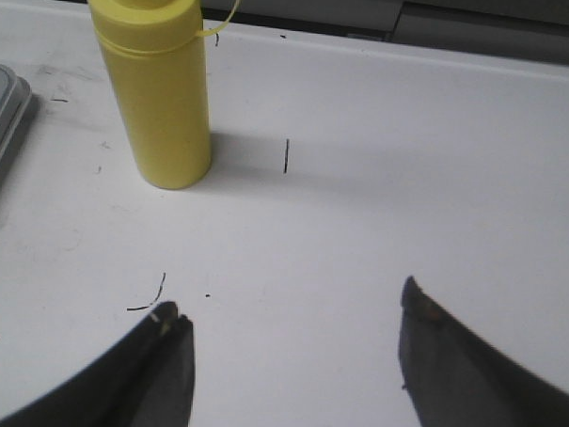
Which has the larger distance to the camera, the spot at pixel (100, 232) or the spot at pixel (453, 403)? Answer: the spot at pixel (100, 232)
Which has the larger distance to the camera, the spot at pixel (67, 308) or the spot at pixel (3, 35)? Answer: the spot at pixel (3, 35)
Give me the depth of the spot at pixel (313, 251). Answer: 369 mm
What is the depth value of the spot at pixel (141, 211)? Answer: 370 mm
How far is the spot at pixel (262, 277) from where the picture was taken? Answer: 354 mm
I'm wondering how far the spot at pixel (313, 251) is from the spot at pixel (3, 35). Answer: 366 mm
I'm wondering how far the spot at pixel (67, 308) is from the spot at pixel (100, 232). Answer: 60 mm
